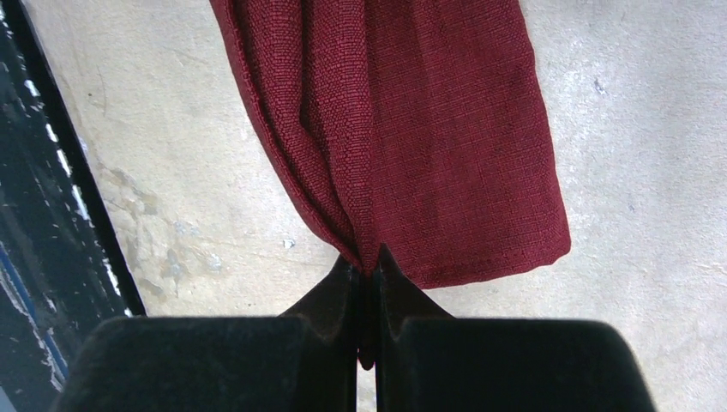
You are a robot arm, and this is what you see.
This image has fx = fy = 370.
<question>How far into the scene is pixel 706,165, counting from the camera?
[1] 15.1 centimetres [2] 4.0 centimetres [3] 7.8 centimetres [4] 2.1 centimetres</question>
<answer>1</answer>
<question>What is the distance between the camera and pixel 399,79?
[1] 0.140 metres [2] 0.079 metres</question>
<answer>1</answer>
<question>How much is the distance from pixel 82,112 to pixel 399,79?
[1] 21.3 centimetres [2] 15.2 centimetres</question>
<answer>2</answer>
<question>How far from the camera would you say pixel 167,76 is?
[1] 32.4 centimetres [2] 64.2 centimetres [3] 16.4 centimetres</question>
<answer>3</answer>
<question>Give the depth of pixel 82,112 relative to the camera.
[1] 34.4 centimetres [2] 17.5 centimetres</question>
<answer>2</answer>
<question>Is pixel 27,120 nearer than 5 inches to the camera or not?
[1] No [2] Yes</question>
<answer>1</answer>
